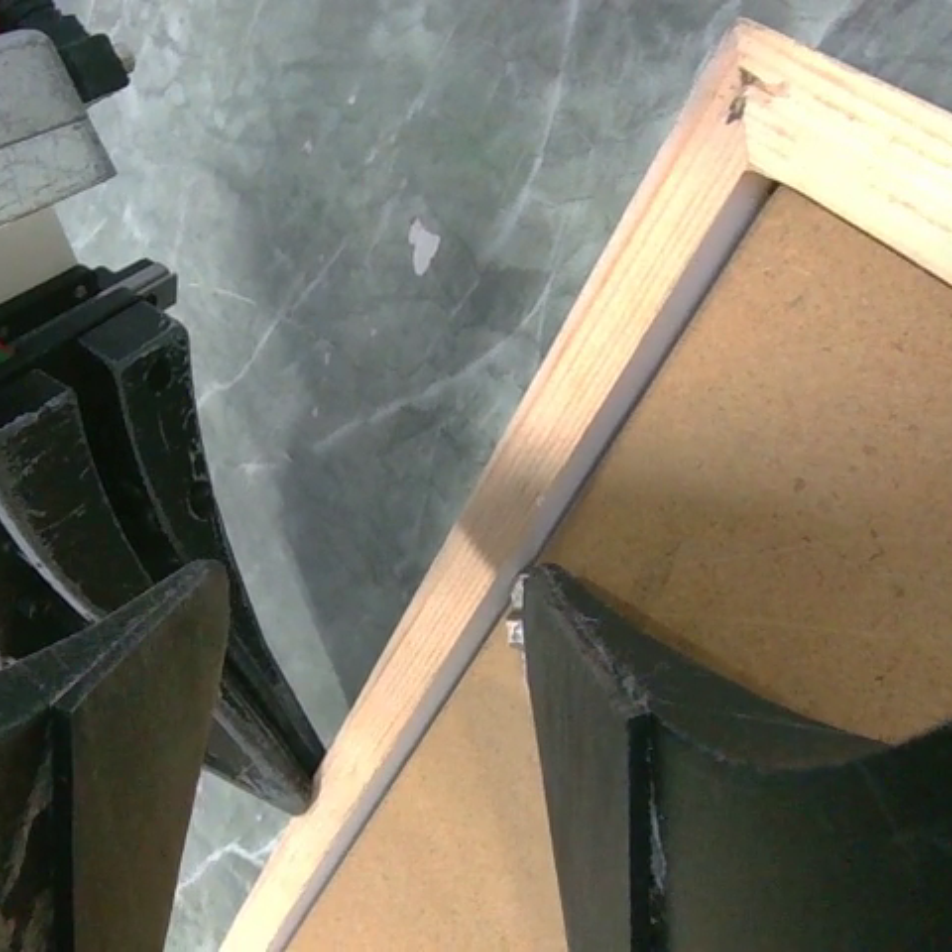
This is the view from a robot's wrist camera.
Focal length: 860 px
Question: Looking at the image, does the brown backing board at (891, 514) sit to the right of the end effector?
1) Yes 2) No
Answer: 1)

